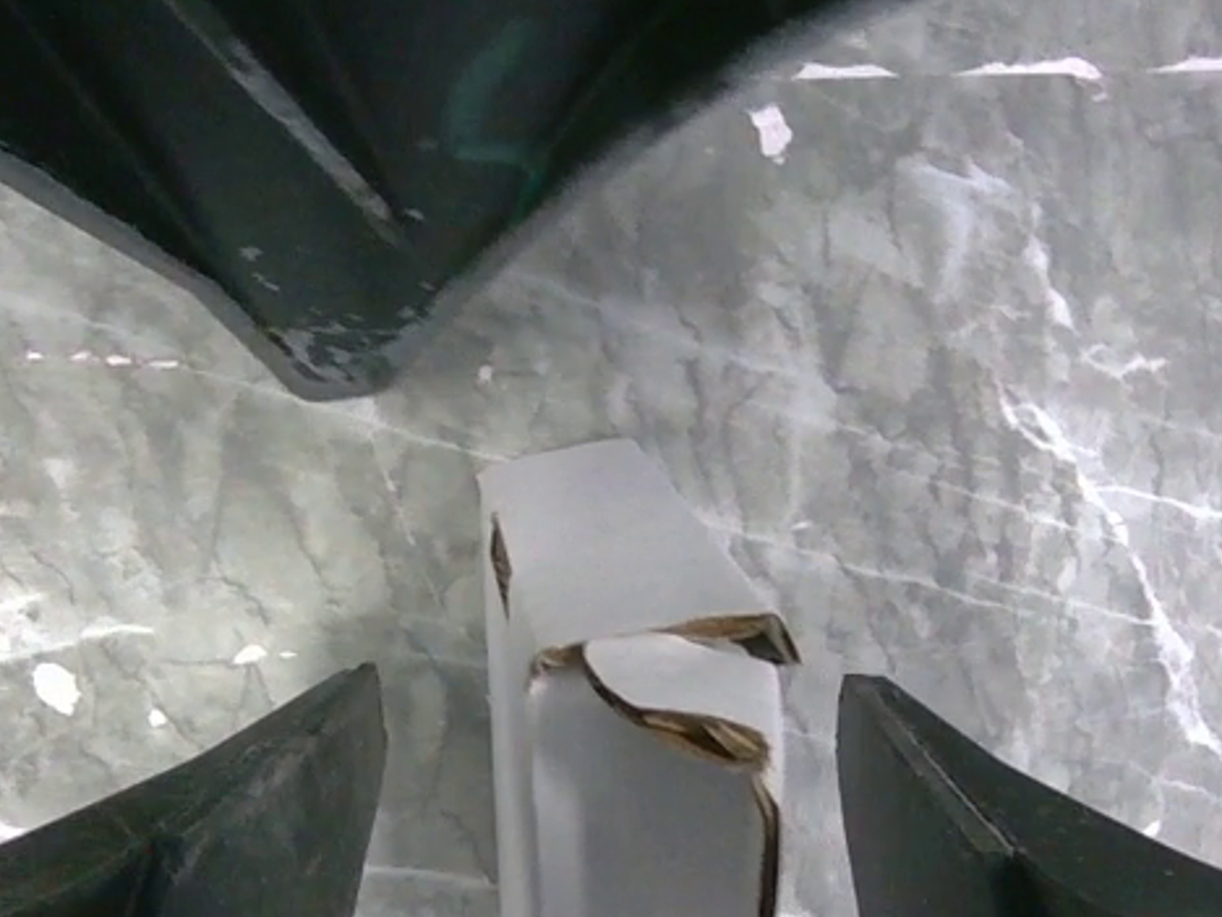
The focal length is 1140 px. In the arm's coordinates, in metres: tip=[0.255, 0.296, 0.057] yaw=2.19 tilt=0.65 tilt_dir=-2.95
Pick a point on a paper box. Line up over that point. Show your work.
Paper box: at (638, 638)
Where the gripper would land: (611, 698)
Offset right in the image ≈ -0.005 m (measured parallel to the ground, though from here the point appears right of the landing spot)
Offset up in the image ≈ 0.020 m
Image right, in the arm's axes = (cos(yaw), sin(yaw)) = (cos(2.19), sin(2.19)) = (-0.580, 0.814)
Image up, in the arm's axes = (-sin(yaw), cos(yaw)) = (-0.814, -0.580)
Move = offset right * image right + offset up * image up = -0.005 * (-0.580, 0.814) + 0.020 * (-0.814, -0.580) = (-0.013, -0.016) m
Target = tip + move = (0.255, 0.296) + (-0.013, -0.016) = (0.242, 0.280) m
Distance to move = sqrt((-0.013)^2 + (-0.016)^2) = 0.021 m
Lined up before moving (within 0.02 m)? 0.021 >= 0.02, so no
